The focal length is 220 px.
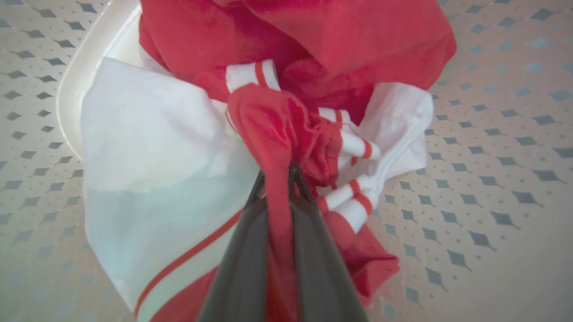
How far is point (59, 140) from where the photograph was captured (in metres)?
0.135

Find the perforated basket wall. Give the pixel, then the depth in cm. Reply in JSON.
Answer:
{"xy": [493, 134], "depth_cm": 9.8}

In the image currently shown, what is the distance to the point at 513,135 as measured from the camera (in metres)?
0.091

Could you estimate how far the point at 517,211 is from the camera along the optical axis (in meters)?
0.078

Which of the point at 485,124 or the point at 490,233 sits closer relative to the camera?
the point at 490,233

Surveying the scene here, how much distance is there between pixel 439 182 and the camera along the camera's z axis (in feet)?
0.356

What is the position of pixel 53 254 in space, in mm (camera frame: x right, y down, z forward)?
(-120, 52, 104)

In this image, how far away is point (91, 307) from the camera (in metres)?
0.102

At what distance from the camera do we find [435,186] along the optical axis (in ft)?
0.360

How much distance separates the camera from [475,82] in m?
0.114

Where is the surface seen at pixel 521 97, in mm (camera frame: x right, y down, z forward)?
(107, -26, 94)

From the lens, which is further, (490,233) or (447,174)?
(447,174)

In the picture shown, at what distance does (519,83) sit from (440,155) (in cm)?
4.7

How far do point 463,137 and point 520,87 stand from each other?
0.104 feet

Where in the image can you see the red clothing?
[313,44]

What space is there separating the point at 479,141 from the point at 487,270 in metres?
0.058

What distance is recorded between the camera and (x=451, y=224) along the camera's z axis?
0.095 m

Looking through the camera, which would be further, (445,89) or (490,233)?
(445,89)

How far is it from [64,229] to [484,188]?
213mm
